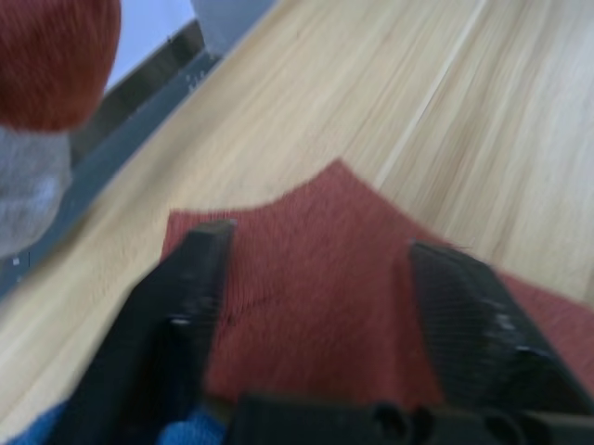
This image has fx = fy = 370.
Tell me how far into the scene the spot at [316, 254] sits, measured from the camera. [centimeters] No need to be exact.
Approximately 12 cm.
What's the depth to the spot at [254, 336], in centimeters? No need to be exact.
10 cm, roughly.
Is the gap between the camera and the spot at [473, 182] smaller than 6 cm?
No.
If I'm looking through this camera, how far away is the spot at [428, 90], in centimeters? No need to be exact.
Somewhere near 16 cm.
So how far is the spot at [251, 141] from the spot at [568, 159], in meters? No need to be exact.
0.12 m
